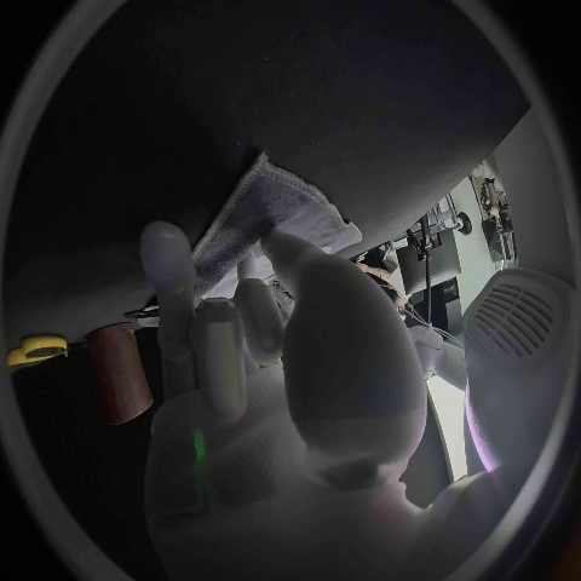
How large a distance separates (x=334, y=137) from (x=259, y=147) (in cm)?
3.4

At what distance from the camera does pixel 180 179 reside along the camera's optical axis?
0.163 ft

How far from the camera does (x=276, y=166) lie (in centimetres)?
6.6

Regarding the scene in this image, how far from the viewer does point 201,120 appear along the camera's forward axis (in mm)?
34

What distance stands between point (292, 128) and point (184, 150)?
3.9cm

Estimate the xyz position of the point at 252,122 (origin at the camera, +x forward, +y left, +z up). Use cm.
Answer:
(4.2, 1.1, 4.4)

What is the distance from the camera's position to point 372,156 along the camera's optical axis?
0.248 feet

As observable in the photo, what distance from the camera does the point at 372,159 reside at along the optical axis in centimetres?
7.8

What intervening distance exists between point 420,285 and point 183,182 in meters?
1.417

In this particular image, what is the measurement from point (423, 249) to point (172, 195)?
932mm

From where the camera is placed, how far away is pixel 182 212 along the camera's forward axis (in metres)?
0.065

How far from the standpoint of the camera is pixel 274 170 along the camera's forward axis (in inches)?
2.55

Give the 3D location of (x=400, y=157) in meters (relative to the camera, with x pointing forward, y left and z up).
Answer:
(0.080, -0.077, 0.071)

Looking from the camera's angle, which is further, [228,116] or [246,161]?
[246,161]

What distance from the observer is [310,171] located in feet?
0.252

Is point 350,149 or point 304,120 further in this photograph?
point 350,149

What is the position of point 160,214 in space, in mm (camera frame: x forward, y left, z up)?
(59, 57, 28)

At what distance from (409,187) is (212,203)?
0.588 feet

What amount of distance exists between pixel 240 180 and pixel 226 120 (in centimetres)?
2.6

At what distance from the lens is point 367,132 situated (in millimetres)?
58
